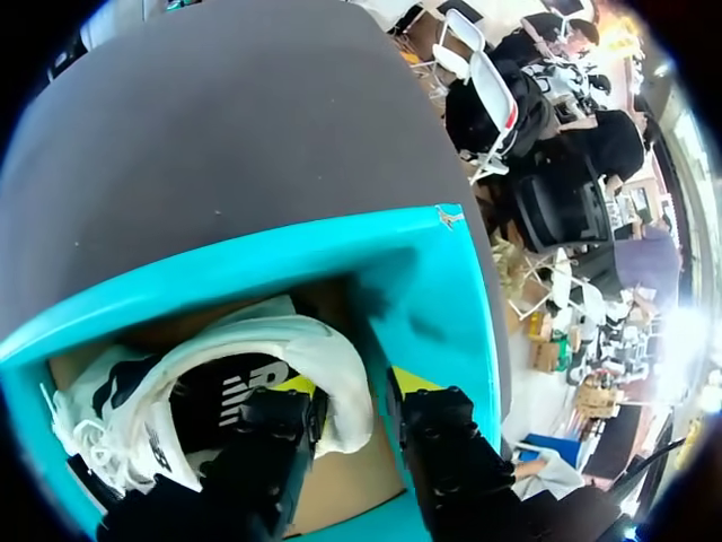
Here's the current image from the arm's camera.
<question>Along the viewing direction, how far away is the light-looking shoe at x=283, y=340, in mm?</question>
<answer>87 mm from the camera.</answer>
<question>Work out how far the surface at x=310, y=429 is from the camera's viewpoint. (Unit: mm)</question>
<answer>Looks like 73 mm.</answer>
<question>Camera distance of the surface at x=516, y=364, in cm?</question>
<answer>151 cm from the camera.</answer>
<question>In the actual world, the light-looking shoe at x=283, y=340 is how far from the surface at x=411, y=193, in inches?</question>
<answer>Just about 9 in.</answer>
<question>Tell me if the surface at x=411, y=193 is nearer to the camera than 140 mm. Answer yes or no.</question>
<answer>no</answer>
